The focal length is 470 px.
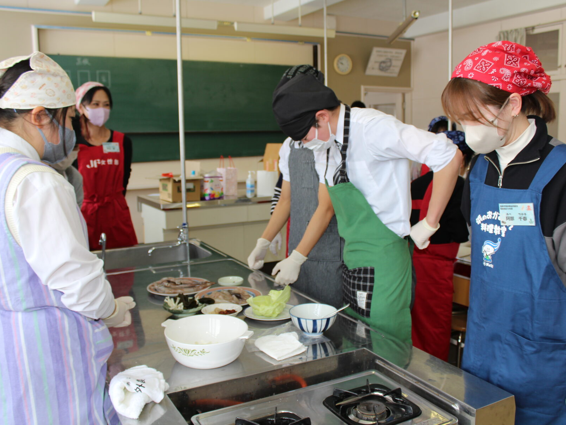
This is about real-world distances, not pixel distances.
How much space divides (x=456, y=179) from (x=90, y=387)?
48.6 inches

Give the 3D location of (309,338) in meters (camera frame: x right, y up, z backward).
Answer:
(0.08, -0.36, -1.36)

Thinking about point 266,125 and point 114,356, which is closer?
point 114,356

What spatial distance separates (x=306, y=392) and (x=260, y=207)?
343 centimetres

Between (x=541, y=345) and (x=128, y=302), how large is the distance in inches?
48.6

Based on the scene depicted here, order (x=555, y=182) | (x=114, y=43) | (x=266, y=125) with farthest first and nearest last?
(x=266, y=125)
(x=114, y=43)
(x=555, y=182)

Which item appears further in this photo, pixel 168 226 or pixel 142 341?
pixel 168 226

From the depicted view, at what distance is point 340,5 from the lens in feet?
21.3

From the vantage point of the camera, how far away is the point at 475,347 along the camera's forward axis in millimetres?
1388

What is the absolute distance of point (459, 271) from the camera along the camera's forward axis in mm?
2615

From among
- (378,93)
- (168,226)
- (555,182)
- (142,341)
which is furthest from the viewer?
(378,93)

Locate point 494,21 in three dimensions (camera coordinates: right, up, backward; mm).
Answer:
(2850, 2573, -6342)

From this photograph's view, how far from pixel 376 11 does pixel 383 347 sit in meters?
6.60

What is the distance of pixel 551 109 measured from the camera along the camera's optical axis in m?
1.27

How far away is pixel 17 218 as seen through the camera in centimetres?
99

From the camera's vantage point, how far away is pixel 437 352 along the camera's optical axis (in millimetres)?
2488

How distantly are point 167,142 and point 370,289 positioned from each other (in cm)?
486

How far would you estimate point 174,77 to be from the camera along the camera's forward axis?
600cm

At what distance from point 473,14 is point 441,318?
5.36m

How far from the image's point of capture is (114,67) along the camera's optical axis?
5629mm

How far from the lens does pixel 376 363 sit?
1.24m

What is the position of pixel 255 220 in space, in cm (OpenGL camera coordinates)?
(-26, -7, -451)

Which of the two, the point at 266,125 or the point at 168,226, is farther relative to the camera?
the point at 266,125
